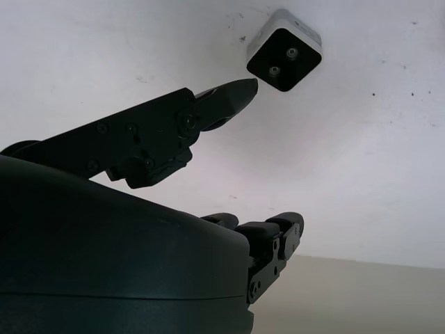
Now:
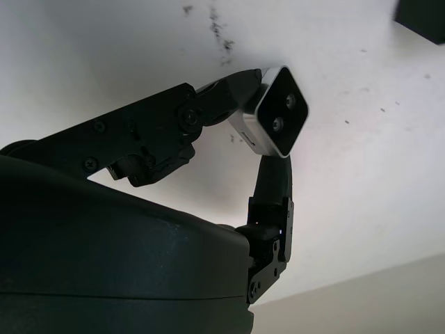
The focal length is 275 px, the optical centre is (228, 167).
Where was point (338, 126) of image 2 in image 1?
[364, 98]
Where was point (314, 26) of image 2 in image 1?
out of view
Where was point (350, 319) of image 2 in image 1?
[315, 296]
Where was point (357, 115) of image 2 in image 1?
[385, 91]
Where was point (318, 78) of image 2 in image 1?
[360, 40]
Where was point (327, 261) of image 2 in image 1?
[312, 232]
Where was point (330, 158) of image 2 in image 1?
[346, 127]
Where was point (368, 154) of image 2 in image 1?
[383, 136]
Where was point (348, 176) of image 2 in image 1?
[358, 152]
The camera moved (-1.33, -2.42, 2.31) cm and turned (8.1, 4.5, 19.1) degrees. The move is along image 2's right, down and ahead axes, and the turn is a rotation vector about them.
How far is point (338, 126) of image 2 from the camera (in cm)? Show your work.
In image 1: (364, 98)
Lens distortion: small
Without the rotation = (364, 98) rotated by (-8.1, -4.5, -19.1) degrees = (313, 105)
Disparity in x = 313 - 338 = -25 px
Pixels from centre = 313 - 228 = 85 px
Depth = (focal length * move right - pixels from centre * move ahead) / disparity = (275 * (-1.33) - 85 * 2.31) / (-25) = (-365.75 - 196.35) / (-25) = -562.1 / (-25) = 22.5 cm
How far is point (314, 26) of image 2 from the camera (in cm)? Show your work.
In image 1: out of view, so can't triangulate
Estimated depth ≈ 15.6 cm
